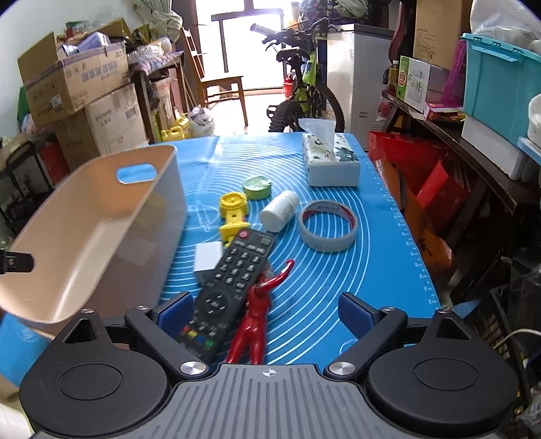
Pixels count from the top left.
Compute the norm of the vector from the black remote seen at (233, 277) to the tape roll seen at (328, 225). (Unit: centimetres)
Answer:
Approximately 17.0 centimetres.
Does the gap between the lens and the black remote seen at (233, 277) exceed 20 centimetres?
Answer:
Yes
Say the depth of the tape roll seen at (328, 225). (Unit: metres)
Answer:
The camera is 0.361 metres from the tape roll seen at (328, 225).
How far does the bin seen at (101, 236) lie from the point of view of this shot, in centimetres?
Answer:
Somewhere near 37.2 centimetres.
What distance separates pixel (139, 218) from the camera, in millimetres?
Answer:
220 millimetres or so.
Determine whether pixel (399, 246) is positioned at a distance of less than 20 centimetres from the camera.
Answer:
No
